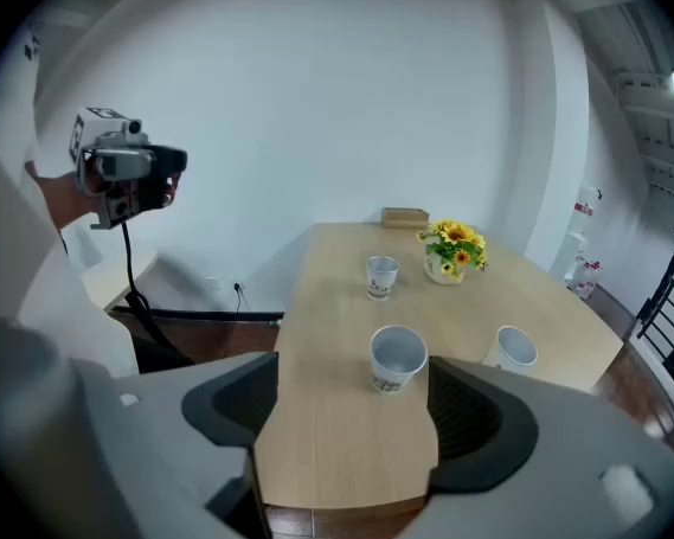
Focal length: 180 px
[request] How far from the camera would you say the others seen at column 382, row 276 is?
[reply] 379 mm, roughly.
[request] Quick one: the point at column 251, row 158 nearer the lens than the point at column 351, row 310?
[reply] No.
[request] Tell me whether the point at column 440, row 147 is closer to the camera than the point at column 337, row 399.
[reply] No.
[request] In this picture, how far from the camera is the point at column 410, row 113?
[reply] Maybe 670 mm.
